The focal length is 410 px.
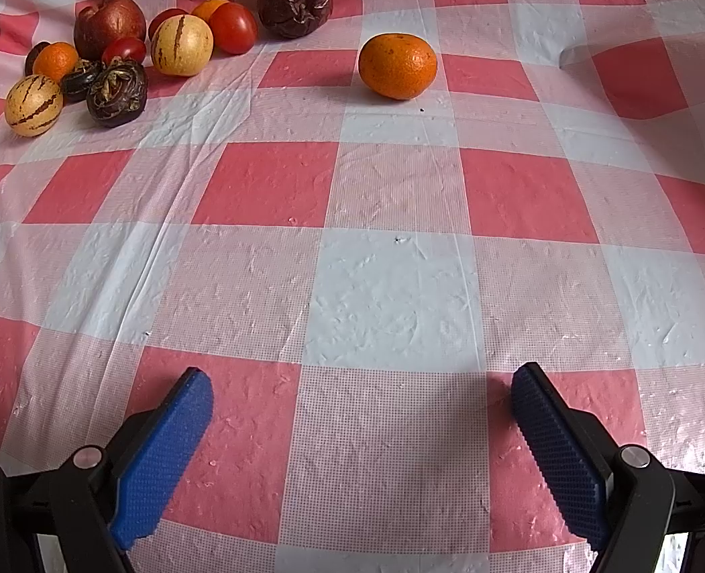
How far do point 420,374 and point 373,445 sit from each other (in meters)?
0.026

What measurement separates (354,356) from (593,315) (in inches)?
3.38

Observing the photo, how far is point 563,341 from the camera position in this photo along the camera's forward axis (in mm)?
125

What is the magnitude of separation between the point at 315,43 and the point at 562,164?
18.9 cm

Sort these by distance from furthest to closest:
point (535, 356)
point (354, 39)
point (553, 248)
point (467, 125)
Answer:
point (354, 39) > point (467, 125) > point (553, 248) > point (535, 356)

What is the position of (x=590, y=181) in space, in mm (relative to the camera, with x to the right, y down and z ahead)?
(113, -49, 168)

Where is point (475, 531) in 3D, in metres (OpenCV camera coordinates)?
(0.032, 0.067, 0.094)

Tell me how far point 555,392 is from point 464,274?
2.34 inches

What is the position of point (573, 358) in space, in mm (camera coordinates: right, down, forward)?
(72, 25, 121)

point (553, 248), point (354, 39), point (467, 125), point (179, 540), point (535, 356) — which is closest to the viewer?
point (179, 540)

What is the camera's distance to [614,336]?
0.124m

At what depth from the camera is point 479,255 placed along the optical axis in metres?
0.146

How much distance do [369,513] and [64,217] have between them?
0.189 metres

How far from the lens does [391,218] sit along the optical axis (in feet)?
0.515

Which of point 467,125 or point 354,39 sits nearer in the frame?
point 467,125

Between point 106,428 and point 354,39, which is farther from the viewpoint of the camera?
point 354,39

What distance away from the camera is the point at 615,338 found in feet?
0.404

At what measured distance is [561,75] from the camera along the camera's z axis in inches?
9.01

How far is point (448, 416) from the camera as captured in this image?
0.373 feet

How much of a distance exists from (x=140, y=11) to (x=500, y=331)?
0.353 m

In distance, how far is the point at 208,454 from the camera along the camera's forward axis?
0.358 feet

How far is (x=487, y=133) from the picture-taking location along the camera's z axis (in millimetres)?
189

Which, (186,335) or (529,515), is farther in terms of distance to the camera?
(186,335)
